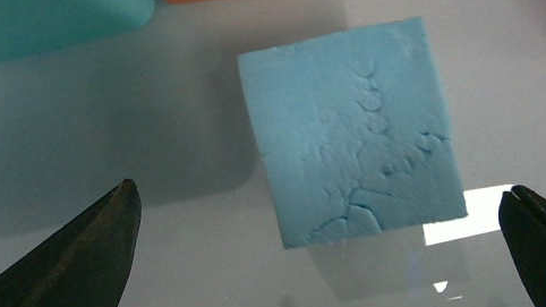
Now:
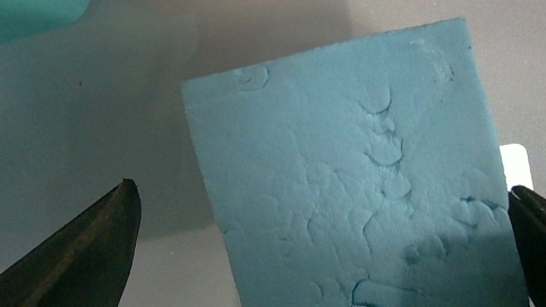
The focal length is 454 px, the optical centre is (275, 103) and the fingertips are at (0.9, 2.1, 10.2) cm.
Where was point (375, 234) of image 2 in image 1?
[364, 157]
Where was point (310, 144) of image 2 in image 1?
[322, 96]
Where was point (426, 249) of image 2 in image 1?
[398, 166]
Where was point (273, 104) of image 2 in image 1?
[298, 70]
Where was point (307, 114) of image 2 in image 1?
[320, 77]
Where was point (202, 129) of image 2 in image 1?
[250, 85]
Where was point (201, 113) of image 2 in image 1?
[250, 75]
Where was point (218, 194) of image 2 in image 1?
[260, 129]
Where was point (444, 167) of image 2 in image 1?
[409, 112]
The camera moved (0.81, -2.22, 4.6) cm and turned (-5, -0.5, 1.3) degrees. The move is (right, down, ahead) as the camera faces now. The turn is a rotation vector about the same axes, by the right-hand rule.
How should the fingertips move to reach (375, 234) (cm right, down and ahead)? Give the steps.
Match in image 1: (364, 157)
Lens distortion: small
With the camera's turn undone = (364, 157) rotated by (5, 0.5, -1.3) degrees = (368, 115)
Disparity in y = 115 - 234 = -119 px
Pixels from centre = 115 - 103 = 12 px
Depth = (focal length * move down - pixels from centre * move ahead) / disparity = (454 * (-2.22) - 12 * 4.6) / (-119) = (-1007.88 - 55.2) / (-119) = -1063.08 / (-119) = 8.9 cm
Right of the camera = (x - centre x) * depth / focal length = (375 - 275) * 8.9 / 454 = 2.0 cm
Down from the camera = (y - centre y) * depth / focal length = (234 - 103) * 8.9 / 454 = 2.6 cm
Offset = (right, down, depth) - fingertips = (2.0, 2.6, 8.9) - (0.9, 2.1, 10.2) = (1.1, 0.5, -1.3) cm
Would the fingertips close on that exact spot? yes
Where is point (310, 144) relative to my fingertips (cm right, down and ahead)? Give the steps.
Match in image 1: (322, 96)
Lens distortion: small
With the camera's turn undone = (322, 96) rotated by (5, 0.5, -1.3) degrees = (326, 55)
Disparity in y = 55 - 144 = -89 px
Pixels from centre = 55 - 103 = -48 px
Depth = (focal length * move down - pixels from centre * move ahead) / disparity = (454 * (-2.22) - (-48) * 4.6) / (-89) = (-1007.88 - (-220.8)) / (-89) = -787.08 / (-89) = 8.8 cm
Right of the camera = (x - centre x) * depth / focal length = (310 - 275) * 8.8 / 454 = 0.7 cm
Down from the camera = (y - centre y) * depth / focal length = (144 - 103) * 8.8 / 454 = 0.8 cm
Offset = (right, down, depth) - fingertips = (0.7, 0.8, 8.8) - (0.9, 2.1, 10.2) = (-0.2, -1.3, -1.4) cm
Would the fingertips close on that exact spot? no
